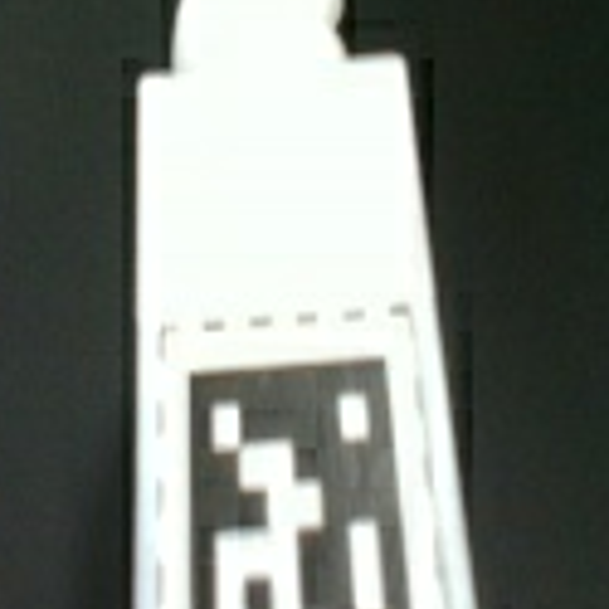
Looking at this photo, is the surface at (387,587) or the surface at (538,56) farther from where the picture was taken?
surface at (538,56)
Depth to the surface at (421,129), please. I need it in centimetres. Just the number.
12.6
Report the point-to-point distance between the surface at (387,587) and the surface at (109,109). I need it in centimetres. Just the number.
7.1
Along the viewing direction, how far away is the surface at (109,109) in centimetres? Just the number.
12.0
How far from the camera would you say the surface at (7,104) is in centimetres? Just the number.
11.8
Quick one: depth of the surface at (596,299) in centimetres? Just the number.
11.9
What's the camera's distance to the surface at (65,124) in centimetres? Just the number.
11.8
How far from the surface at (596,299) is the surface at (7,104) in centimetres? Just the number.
9.2
